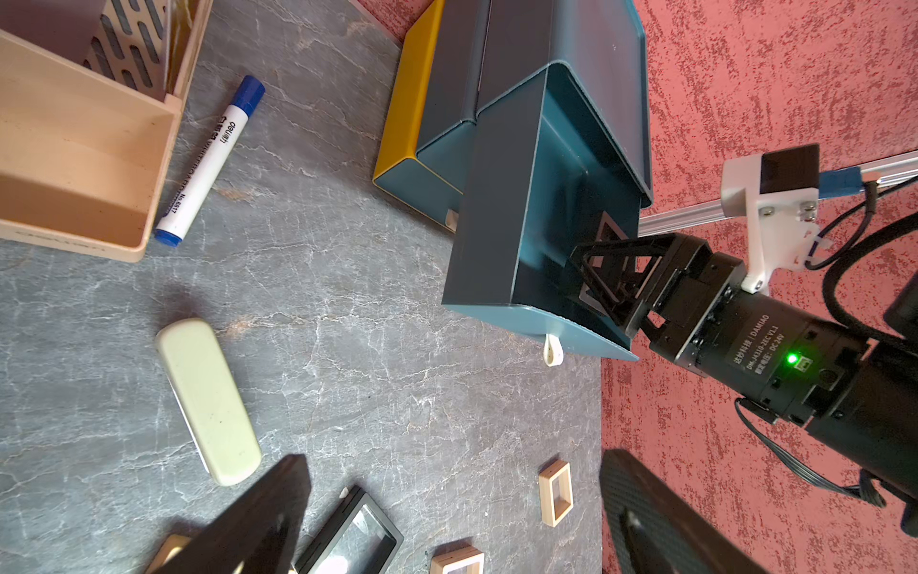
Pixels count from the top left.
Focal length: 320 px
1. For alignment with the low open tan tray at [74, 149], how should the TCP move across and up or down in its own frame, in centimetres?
23.2 left, 6.8 up
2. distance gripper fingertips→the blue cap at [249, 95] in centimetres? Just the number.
30.7
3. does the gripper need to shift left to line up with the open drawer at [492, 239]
no
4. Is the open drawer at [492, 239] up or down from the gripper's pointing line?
up
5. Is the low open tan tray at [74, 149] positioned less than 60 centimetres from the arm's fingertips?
yes
